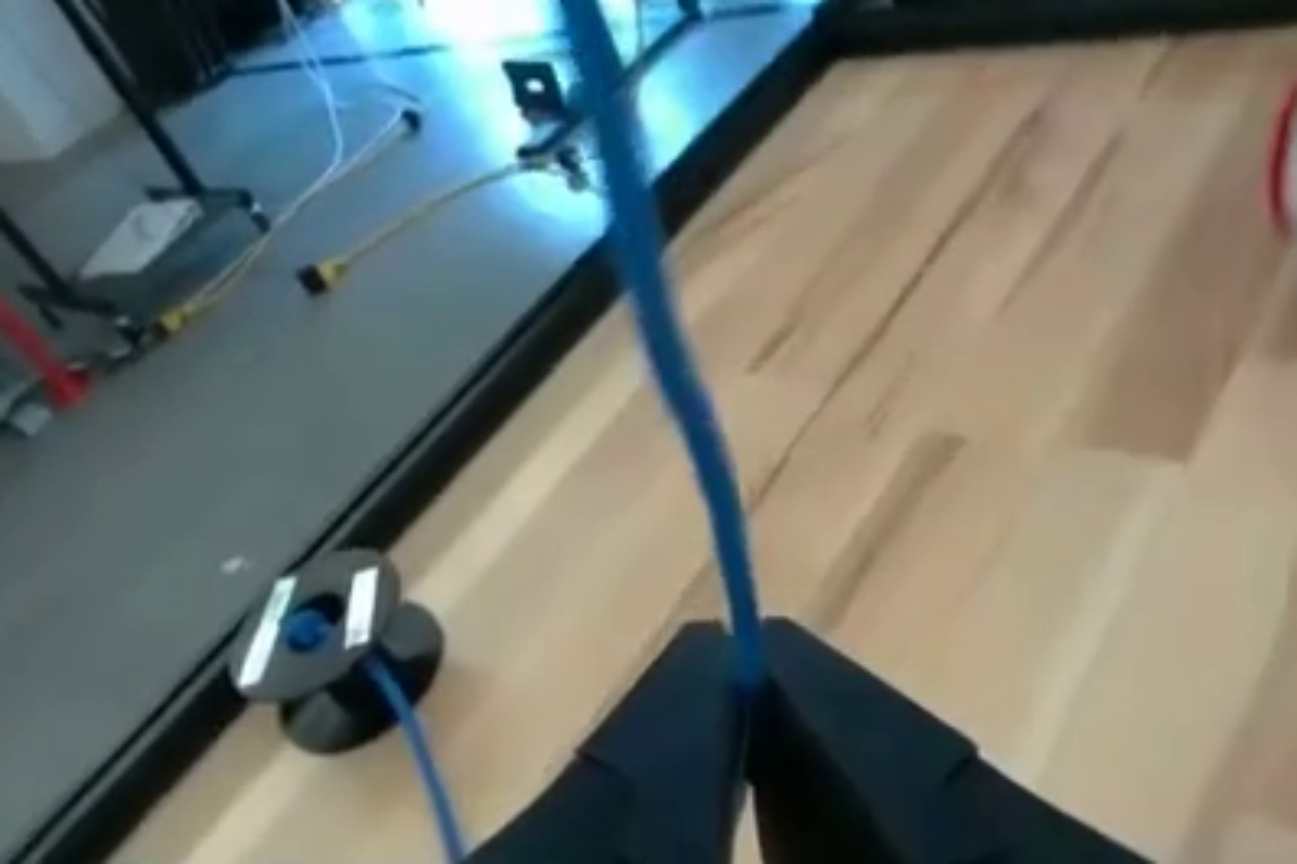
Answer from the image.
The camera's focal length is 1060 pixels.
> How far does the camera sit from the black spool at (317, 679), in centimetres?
35.0
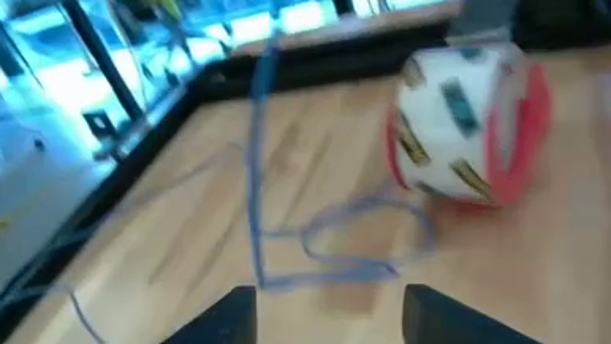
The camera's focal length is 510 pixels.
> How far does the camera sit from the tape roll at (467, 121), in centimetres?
25.2
